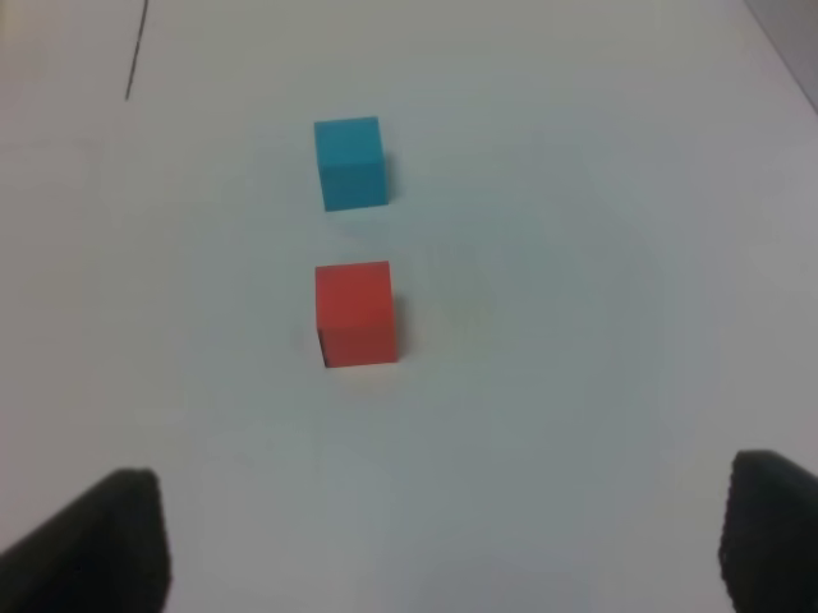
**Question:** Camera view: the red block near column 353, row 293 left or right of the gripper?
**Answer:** left

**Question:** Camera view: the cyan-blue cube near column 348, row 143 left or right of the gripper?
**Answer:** left

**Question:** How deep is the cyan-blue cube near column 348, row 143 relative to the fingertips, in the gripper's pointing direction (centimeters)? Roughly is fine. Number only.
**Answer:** 37

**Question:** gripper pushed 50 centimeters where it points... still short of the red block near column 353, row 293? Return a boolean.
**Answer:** false

